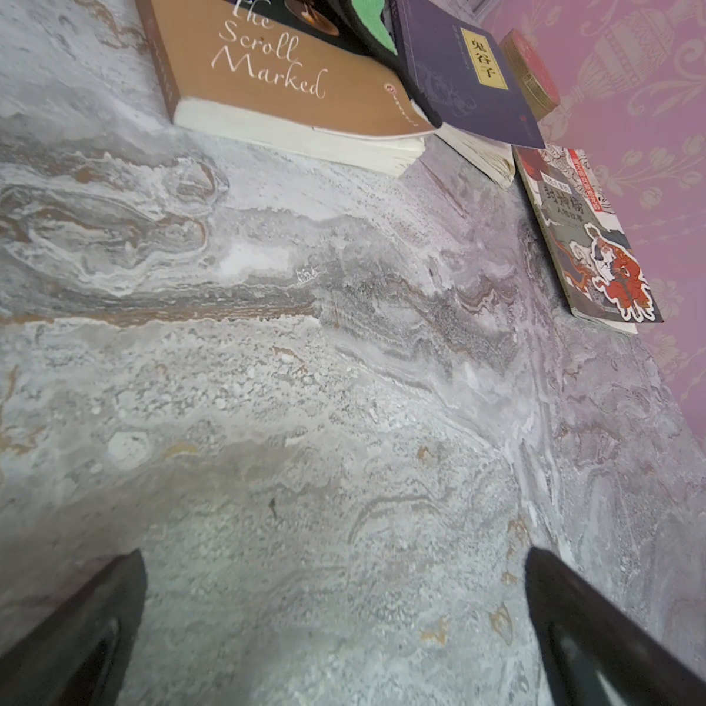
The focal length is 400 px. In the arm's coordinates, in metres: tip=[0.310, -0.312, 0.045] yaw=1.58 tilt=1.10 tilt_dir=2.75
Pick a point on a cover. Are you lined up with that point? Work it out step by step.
Cover: at (454, 60)
Going straight down, the gripper lands at: (266, 571)
Error right in the image ≈ 0.146 m
Error up in the image ≈ 0.386 m
Image right, in the arm's axes = (cos(yaw), sin(yaw)) = (cos(1.58), sin(1.58)) = (-0.009, 1.000)
Image up, in the arm's axes = (-sin(yaw), cos(yaw)) = (-1.000, -0.009)
Move = error right × image right + error up × image up = 0.146 × (-0.009, 1.000) + 0.386 × (-1.000, -0.009) = (-0.387, 0.143) m
Target = tip + move = (0.310, -0.312) + (-0.387, 0.143) = (-0.077, -0.169) m
Length of the move = √((-0.387)² + 0.143²) = 0.413 m
Lined up (within 0.02 m)? 0.413 ≥ 0.02, so no
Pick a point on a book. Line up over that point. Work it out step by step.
Book: at (270, 77)
Going straight down, the gripper lands at: (266, 571)
Error right in the image ≈ -0.024 m
Error up in the image ≈ 0.188 m
Image right, in the arm's axes = (cos(yaw), sin(yaw)) = (cos(1.58), sin(1.58)) = (-0.009, 1.000)
Image up, in the arm's axes = (-sin(yaw), cos(yaw)) = (-1.000, -0.009)
Move = error right × image right + error up × image up = -0.024 × (-0.009, 1.000) + 0.188 × (-1.000, -0.009) = (-0.188, -0.026) m
Target = tip + move = (0.310, -0.312) + (-0.188, -0.026) = (0.122, -0.338) m
Length of the move = √((-0.188)² + (-0.026)²) = 0.190 m
Lined up before moving (within 0.02 m)? 0.190 ≥ 0.02, so no
